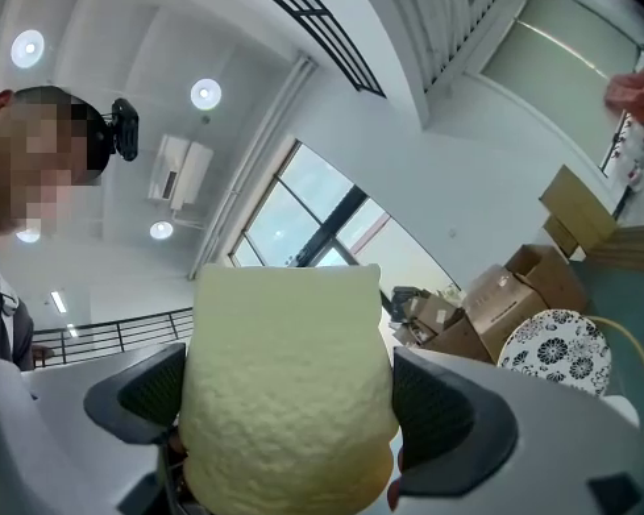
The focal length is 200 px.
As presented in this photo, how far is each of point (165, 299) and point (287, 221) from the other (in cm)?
366.7

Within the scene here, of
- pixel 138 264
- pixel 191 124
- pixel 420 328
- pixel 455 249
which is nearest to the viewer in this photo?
pixel 420 328

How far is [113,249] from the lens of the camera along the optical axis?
3.551 meters

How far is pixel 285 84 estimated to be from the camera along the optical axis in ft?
9.292

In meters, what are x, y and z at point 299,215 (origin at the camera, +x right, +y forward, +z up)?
(-0.428, 3.836, 0.831)

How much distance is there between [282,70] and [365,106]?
2124 millimetres

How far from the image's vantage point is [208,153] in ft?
10.475

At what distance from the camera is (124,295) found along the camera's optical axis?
324.7 cm

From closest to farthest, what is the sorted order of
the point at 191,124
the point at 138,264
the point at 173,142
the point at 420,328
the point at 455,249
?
the point at 420,328 → the point at 455,249 → the point at 173,142 → the point at 191,124 → the point at 138,264

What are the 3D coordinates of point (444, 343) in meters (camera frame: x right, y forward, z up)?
(1.274, 1.864, -0.863)

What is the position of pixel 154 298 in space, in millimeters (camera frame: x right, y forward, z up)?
(-4057, 3779, -1064)

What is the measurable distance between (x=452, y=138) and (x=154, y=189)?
16.421 ft

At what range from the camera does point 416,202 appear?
2.518 meters

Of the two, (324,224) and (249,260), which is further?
(249,260)

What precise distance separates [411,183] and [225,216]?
385.3 cm

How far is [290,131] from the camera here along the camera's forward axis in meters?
3.519

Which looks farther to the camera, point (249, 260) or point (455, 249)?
point (249, 260)

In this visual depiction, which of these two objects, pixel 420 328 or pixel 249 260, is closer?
pixel 420 328

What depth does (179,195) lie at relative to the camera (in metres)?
3.392

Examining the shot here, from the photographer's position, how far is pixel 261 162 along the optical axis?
378.5 centimetres

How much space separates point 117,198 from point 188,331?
3666 millimetres

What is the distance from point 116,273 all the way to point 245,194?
154.69 inches

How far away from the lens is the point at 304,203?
3.754m
